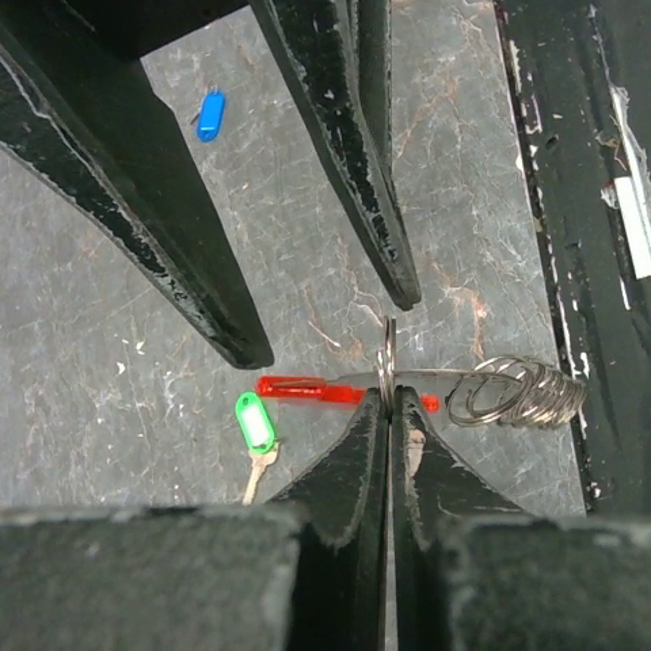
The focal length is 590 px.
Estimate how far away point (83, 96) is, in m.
0.09
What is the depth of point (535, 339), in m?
0.37
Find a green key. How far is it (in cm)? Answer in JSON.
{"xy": [252, 422], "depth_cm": 42.4}
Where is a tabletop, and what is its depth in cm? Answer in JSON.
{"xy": [19, 408], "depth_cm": 51.6}
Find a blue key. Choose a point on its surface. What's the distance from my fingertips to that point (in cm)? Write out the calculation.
Where the fingertips would meet: at (390, 400), depth ≈ 14.9 cm
Blue key: at (209, 114), depth ≈ 51.8 cm
Forward = object depth − fingertip depth = 51.8 − 14.9 = 36.9 cm
Right of the fingertips ≈ -16.6 cm
Down from the fingertips ≈ -20.7 cm
Total distance = √(forward² + right² + down²) = √(36.9² + (-16.6)² + (-20.7)²) = 45.4 cm
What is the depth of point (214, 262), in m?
0.12
